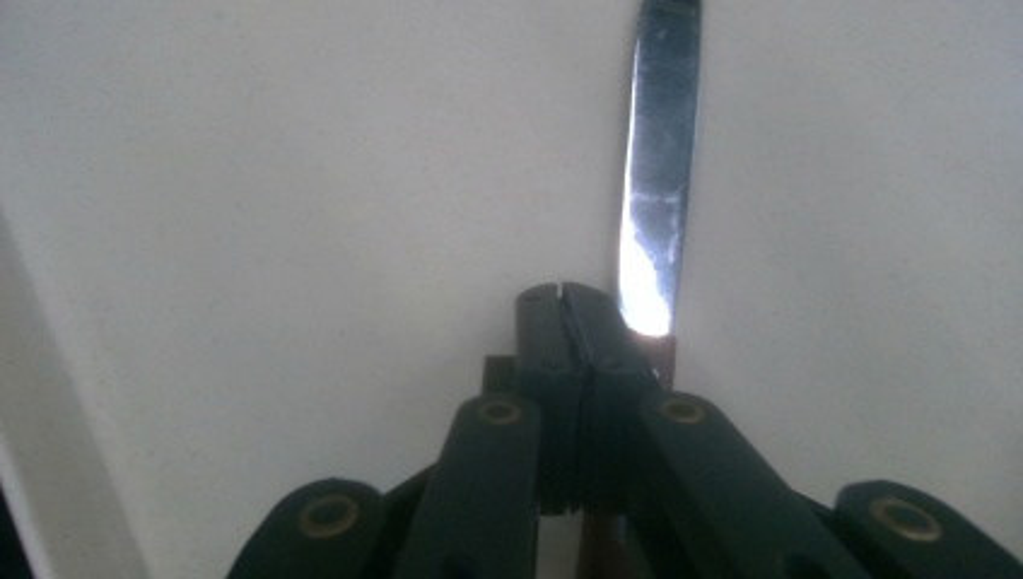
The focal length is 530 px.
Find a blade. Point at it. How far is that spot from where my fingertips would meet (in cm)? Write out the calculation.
Where the fingertips would meet: at (552, 319), depth ~ 11.2 cm
Blade: at (657, 158), depth ~ 12.4 cm
Forward = object depth - fingertip depth = 12.4 - 11.2 = 1.2 cm
Right of the fingertips ~ 2.6 cm
Down from the fingertips ~ -3.8 cm
Straight-line distance = sqrt(forward**2 + right**2 + down**2) = sqrt(1.2**2 + 2.6**2 + (-3.8)**2) = 4.8 cm
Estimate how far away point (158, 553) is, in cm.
11.4
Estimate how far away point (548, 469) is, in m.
0.076
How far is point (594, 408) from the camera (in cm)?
7.5
